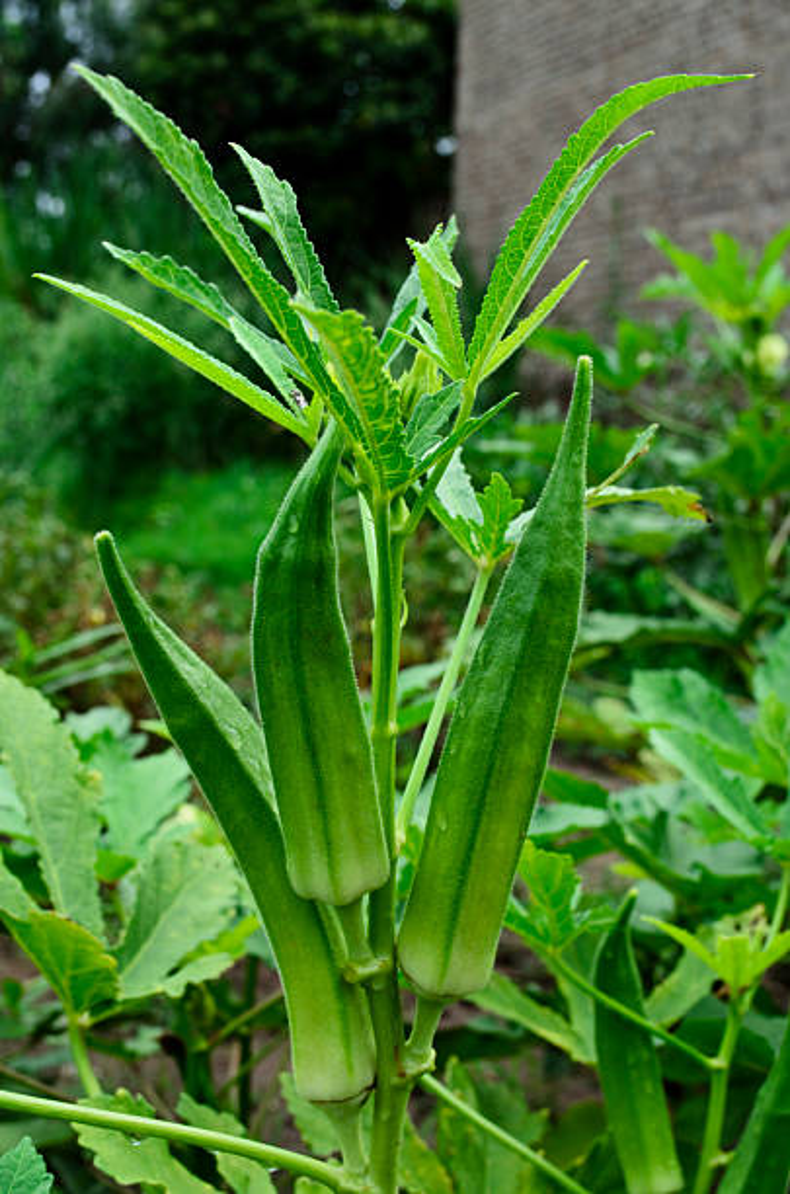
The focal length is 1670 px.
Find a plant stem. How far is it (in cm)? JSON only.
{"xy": [387, 896], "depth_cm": 38.7}
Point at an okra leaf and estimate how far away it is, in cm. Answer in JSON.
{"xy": [209, 211], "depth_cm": 35.3}
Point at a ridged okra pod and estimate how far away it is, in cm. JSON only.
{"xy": [498, 738], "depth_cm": 38.3}
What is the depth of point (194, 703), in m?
0.40
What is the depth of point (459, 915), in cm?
37.8
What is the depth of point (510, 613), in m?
0.39
